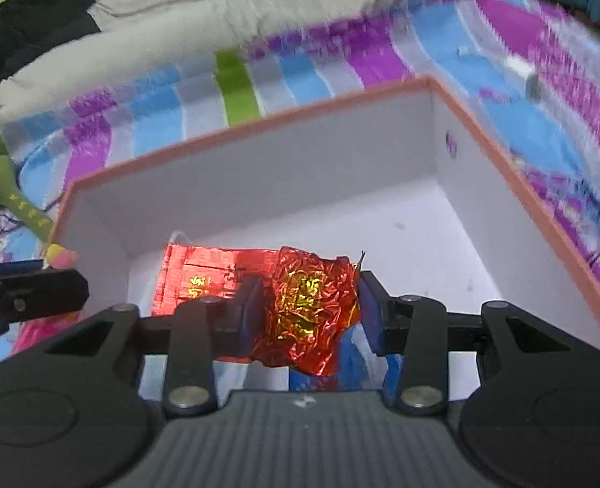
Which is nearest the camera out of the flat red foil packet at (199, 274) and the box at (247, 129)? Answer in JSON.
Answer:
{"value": "flat red foil packet"}
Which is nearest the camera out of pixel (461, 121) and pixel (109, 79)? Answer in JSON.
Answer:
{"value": "pixel (461, 121)"}
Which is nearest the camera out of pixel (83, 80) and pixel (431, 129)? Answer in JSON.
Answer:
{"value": "pixel (431, 129)"}
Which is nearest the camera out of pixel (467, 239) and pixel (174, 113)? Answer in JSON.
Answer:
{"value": "pixel (467, 239)"}
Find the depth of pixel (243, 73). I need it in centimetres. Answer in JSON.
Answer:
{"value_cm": 51.9}
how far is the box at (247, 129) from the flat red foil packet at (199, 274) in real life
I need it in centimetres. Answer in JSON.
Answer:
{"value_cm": 19.0}
